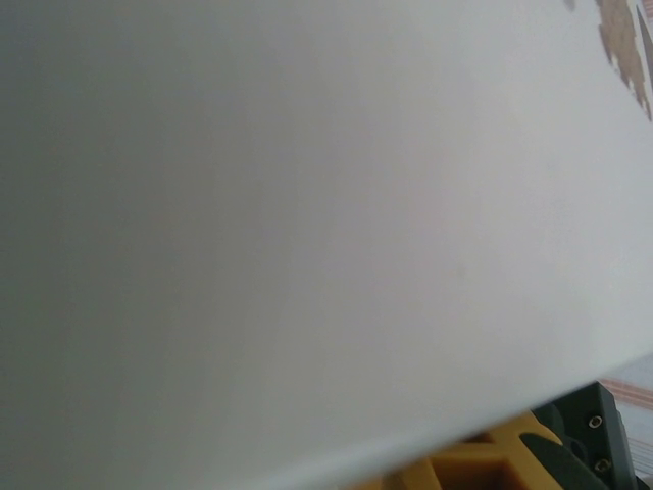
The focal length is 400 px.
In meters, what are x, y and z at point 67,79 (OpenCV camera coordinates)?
(-0.027, -0.017, 0.041)

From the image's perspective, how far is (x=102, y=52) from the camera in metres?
0.043

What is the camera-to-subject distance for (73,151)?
41 mm

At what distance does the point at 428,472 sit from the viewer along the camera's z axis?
5.7 cm

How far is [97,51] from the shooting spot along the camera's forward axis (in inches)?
1.67

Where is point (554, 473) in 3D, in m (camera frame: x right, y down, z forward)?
(0.031, 0.031, 0.053)

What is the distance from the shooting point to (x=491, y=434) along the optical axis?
2.45 inches

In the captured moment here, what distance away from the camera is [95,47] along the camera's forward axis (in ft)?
0.139

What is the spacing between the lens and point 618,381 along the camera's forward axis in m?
0.589

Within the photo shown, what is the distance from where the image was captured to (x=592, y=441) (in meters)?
0.135

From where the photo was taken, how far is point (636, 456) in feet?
1.927
